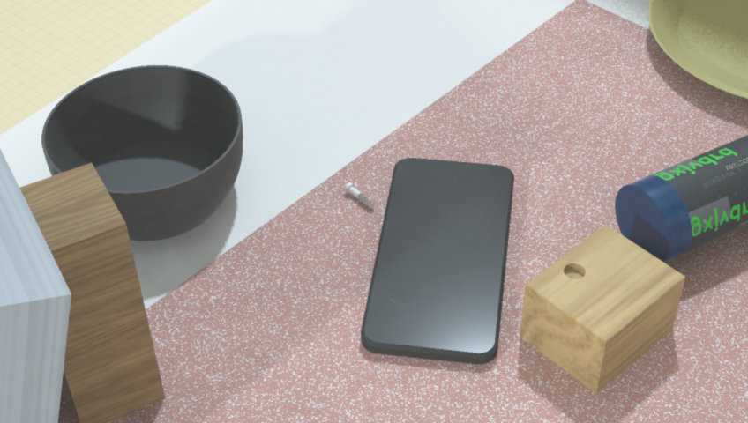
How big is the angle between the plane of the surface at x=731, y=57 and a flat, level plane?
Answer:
0 deg
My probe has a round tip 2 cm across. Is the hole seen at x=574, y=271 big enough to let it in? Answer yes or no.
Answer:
no
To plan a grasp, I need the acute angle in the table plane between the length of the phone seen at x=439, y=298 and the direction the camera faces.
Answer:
9 deg
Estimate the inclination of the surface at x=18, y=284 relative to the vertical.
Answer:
74 deg
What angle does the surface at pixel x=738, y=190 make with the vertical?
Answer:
45 deg
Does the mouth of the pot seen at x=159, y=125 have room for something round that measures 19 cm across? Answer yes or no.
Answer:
no
